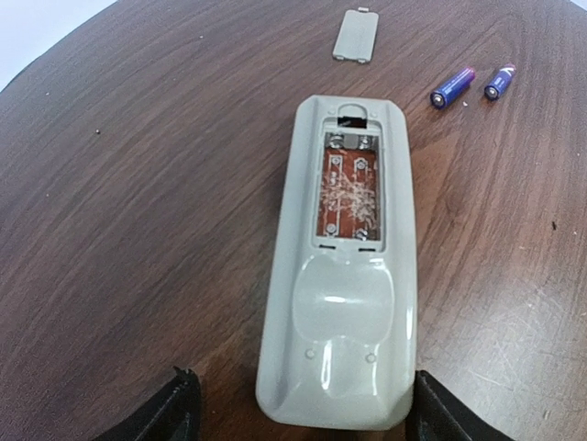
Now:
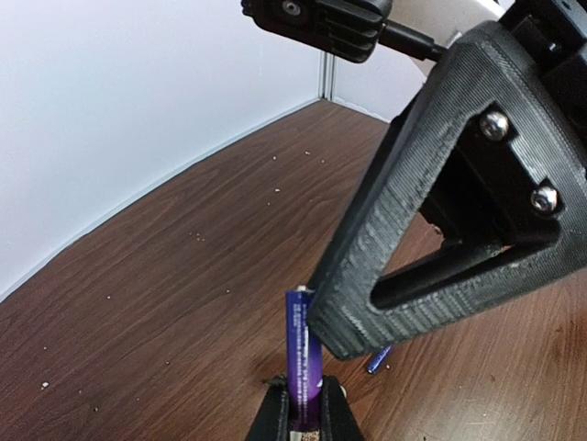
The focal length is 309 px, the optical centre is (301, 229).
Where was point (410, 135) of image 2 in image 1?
moved
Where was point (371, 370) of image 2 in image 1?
[438, 101]
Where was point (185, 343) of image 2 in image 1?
[129, 100]
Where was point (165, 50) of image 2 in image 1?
out of view
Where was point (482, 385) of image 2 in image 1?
out of view
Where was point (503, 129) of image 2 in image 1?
moved
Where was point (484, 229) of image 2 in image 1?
moved
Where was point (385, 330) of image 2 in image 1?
moved
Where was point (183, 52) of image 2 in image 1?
out of view
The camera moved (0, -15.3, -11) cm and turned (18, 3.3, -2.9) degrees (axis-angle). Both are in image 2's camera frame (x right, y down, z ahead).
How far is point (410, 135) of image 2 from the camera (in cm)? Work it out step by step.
Match in image 1: it moved, so can't triangulate
Depth by eye ≈ 6.0 cm
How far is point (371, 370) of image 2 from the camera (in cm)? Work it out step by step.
Match in image 1: (438, 101)
Lens distortion: too large to triangulate
Depth by eye ≈ 27.2 cm
